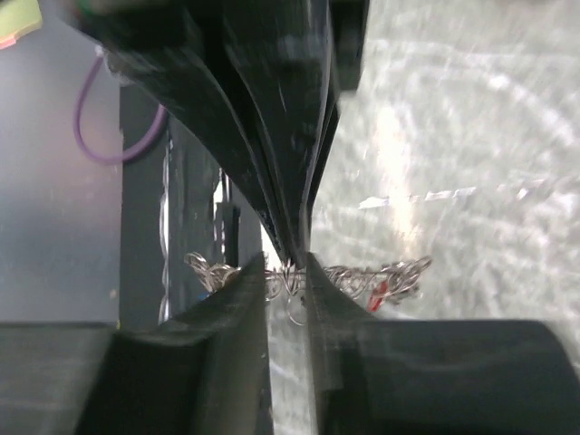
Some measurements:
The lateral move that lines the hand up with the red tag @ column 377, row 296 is 79 millimeters right.
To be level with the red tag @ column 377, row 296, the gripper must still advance 72 millimeters.
